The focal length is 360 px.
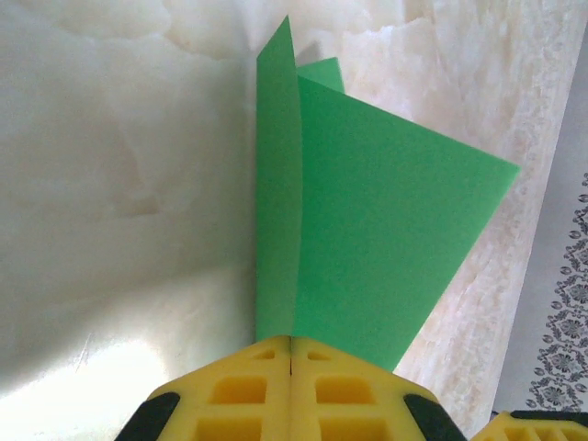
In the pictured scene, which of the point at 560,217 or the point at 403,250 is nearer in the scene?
the point at 403,250

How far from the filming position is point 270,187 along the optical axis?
108 millimetres

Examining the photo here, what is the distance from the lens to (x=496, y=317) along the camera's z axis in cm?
46.4

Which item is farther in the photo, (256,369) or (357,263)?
(357,263)

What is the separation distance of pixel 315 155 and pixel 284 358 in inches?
2.32

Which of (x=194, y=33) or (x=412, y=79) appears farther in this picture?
(x=412, y=79)

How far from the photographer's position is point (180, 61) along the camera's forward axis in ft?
0.308

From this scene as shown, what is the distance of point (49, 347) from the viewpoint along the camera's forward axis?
0.085m

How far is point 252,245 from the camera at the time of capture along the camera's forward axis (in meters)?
0.126

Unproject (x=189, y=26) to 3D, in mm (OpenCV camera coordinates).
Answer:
(-26, -52, 94)

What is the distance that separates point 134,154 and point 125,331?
48mm

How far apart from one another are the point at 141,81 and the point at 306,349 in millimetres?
75

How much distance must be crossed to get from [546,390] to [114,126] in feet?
2.484

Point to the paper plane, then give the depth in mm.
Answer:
(385, 239), 107 mm

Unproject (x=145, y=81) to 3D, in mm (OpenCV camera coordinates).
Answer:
(-35, -35, 89)

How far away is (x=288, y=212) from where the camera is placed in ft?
0.321

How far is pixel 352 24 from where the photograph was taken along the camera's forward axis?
0.140 metres

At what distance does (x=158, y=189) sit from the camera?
9.7 centimetres
